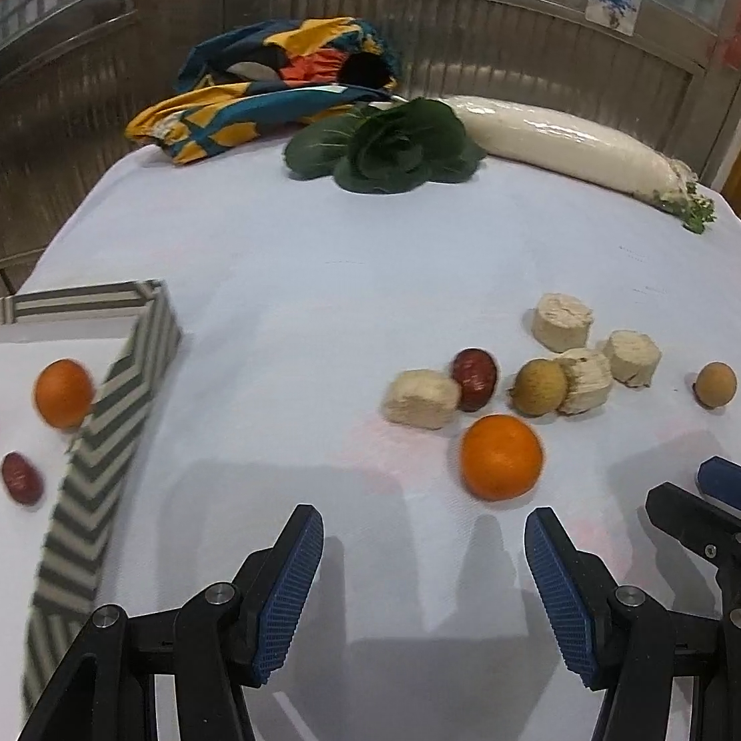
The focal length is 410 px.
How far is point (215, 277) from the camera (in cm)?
21.1
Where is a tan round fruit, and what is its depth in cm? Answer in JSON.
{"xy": [539, 385], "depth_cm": 16.6}
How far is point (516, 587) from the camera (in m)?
0.138
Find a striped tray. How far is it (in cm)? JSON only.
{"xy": [115, 407], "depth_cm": 12.8}
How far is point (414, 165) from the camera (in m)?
0.300
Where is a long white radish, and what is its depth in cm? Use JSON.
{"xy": [575, 145], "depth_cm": 32.8}
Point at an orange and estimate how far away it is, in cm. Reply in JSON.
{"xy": [499, 457], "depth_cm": 14.0}
